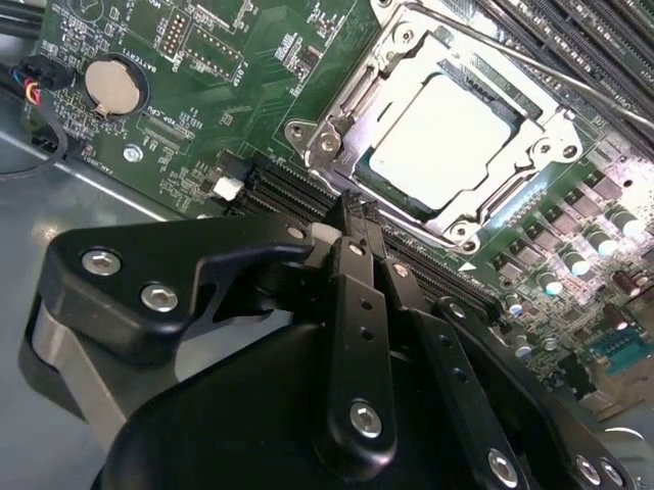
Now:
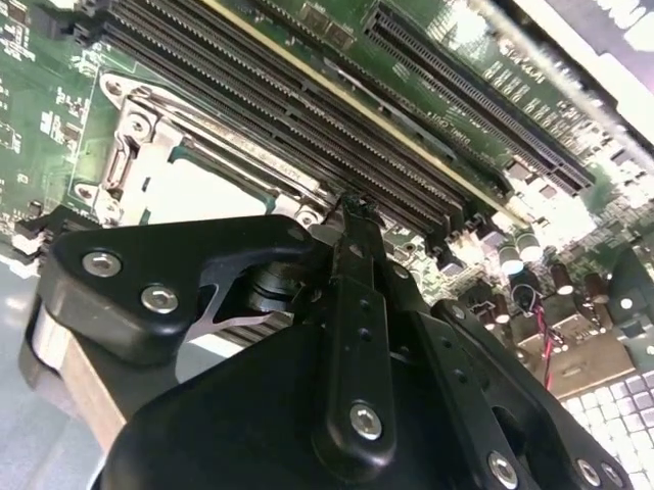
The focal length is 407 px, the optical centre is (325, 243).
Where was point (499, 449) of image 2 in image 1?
on the gripper
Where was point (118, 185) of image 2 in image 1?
[350, 114]
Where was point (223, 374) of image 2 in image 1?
on the gripper
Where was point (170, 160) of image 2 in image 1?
[424, 79]
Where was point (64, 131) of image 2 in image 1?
[302, 55]
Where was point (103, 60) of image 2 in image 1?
out of view
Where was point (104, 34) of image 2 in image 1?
out of view
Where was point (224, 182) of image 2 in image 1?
[478, 102]
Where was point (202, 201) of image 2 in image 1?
[445, 128]
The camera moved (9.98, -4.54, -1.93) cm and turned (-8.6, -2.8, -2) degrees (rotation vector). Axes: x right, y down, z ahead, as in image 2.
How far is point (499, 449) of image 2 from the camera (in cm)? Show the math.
Same point in image 1: it moves with the camera, so can't triangulate
Depth ~ 6.8 cm
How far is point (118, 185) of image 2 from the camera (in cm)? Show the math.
Same point in image 1: (350, 114)
Lens distortion: small
Without the rotation = (350, 114) rotated by (8.6, 2.8, 2) degrees = (378, 43)
Disparity in x = 378 - 118 = 260 px
Pixels from centre = 378 - 325 = 53 px
Depth = (focal length * move right - pixels from centre * move ahead) / disparity = (407 * 9.98 - 53 * (-1.93)) / 260 = (4061.86 - (-102.29)) / 260 = 4164.15 / 260 = 16.0 cm
